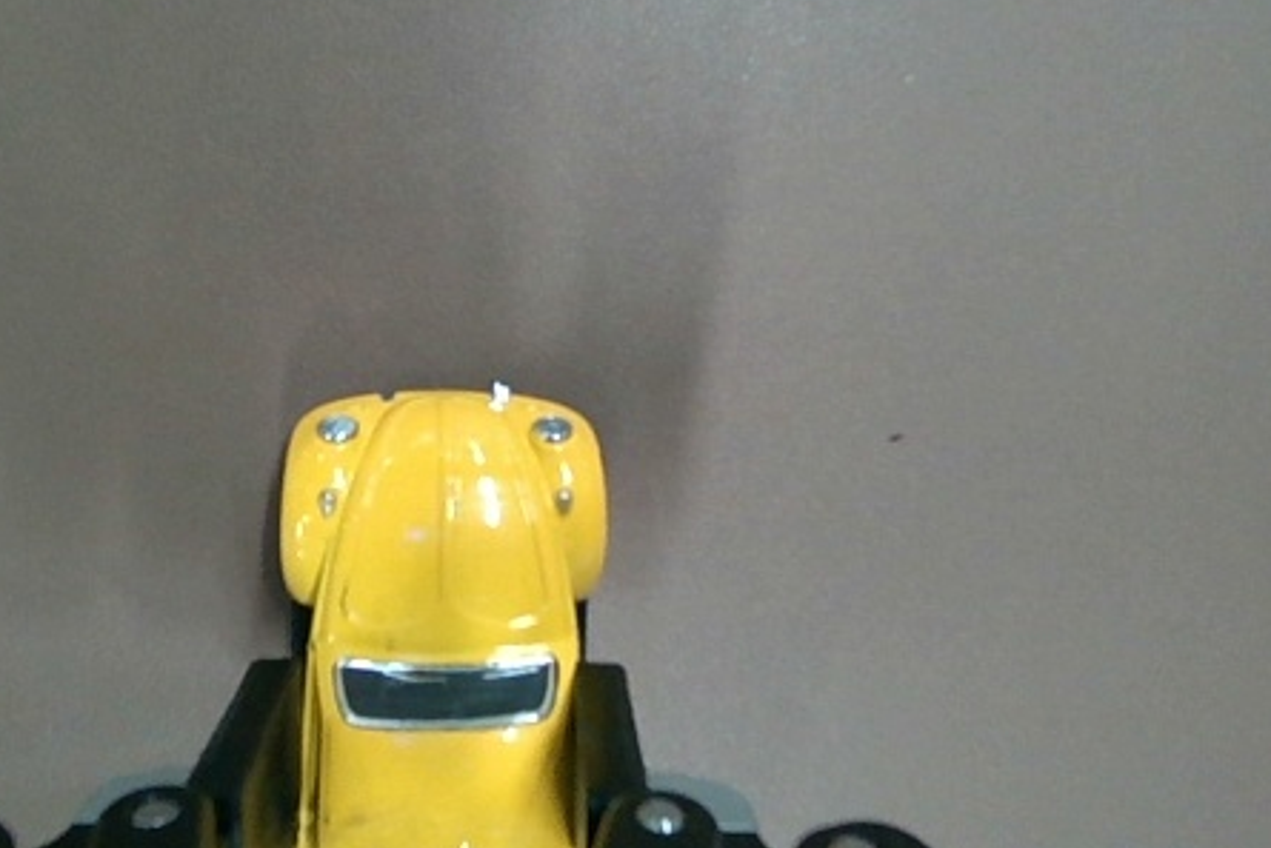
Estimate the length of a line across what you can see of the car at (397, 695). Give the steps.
Real size ≈ 3.4 cm
Endpoints: (304, 695), (569, 695)
Size in the image = 569 - 304 = 265 px
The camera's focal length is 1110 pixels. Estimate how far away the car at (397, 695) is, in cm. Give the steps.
Depth = focal length × real size / size in the image = 1110 × 3.4 / 265 = 14.2 cm
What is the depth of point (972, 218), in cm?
17.6
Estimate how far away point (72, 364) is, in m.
0.17
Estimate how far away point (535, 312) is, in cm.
17.1
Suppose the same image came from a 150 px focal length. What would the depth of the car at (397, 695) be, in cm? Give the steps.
Depth = focal length × real size / size in the image = 150 × 3.4 / 265 = 1.9 cm
